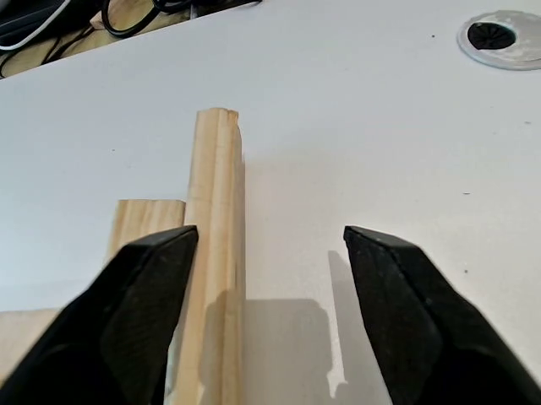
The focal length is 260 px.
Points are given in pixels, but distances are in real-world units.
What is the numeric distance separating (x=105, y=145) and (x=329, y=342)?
0.625ft

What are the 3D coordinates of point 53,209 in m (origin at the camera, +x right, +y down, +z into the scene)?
(-0.139, -0.005, 0.165)

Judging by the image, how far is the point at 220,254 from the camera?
0.10 m

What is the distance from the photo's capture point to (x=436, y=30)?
167mm

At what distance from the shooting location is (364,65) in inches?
6.54

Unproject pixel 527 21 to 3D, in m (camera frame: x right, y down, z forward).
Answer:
(0.163, -0.124, 0.155)

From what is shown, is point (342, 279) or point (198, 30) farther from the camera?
point (198, 30)

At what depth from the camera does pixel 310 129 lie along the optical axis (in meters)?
0.15

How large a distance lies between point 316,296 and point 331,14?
0.21 metres

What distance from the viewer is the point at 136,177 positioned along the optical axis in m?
0.16

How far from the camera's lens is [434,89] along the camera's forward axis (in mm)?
146

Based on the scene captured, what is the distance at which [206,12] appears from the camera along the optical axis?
0.25 m

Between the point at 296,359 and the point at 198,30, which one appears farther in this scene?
the point at 198,30

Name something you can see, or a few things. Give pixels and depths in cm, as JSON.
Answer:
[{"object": "outermost wooden leg", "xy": [213, 185], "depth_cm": 11.4}]

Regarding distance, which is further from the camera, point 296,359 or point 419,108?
point 419,108

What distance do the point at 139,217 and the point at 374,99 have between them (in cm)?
14.4

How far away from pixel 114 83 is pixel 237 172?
171 mm

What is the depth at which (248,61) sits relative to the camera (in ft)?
0.63
